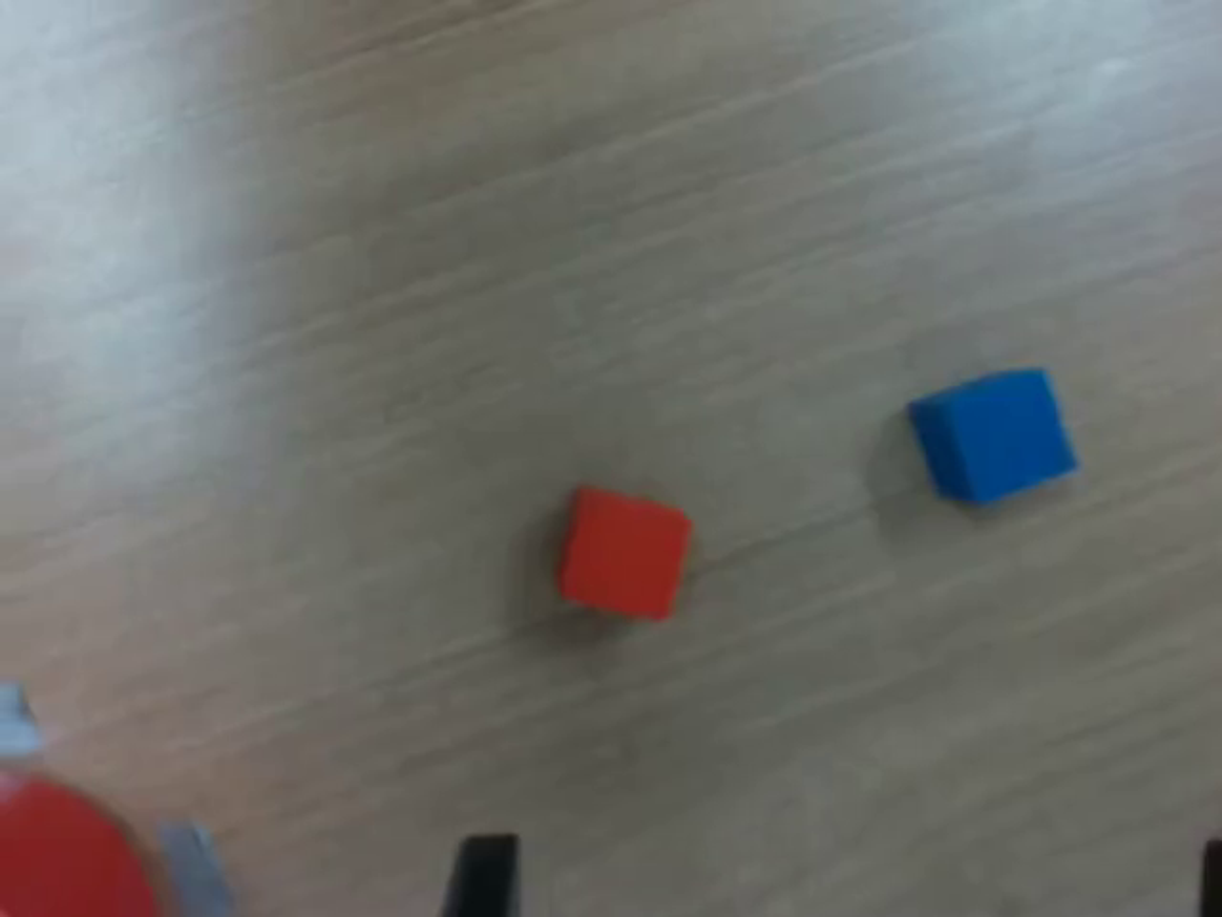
Question: From this photo, how wide is the blue cube?
A. 3 cm
B. 6 cm
Answer: A

Question: How far is the red bin at (67, 864) from the blue cube at (991, 436)?
A. 44 cm
B. 22 cm
C. 11 cm
Answer: B

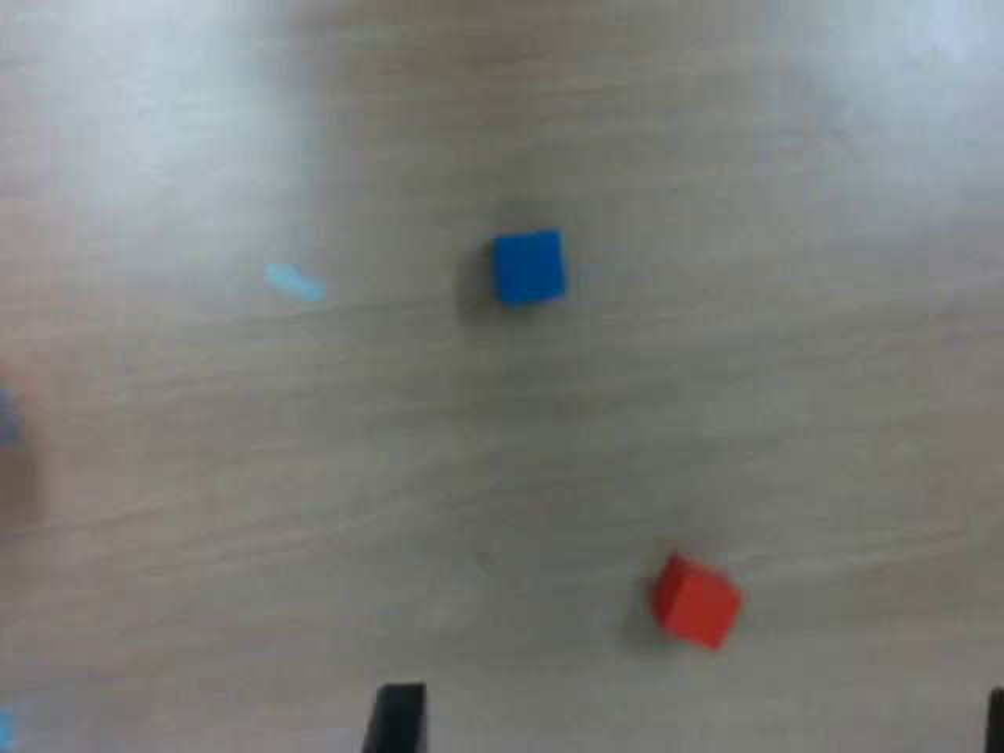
Question: How far is the red cube at (695, 601) from the blue cube at (529, 265)?
A. 10 cm
B. 15 cm
Answer: B

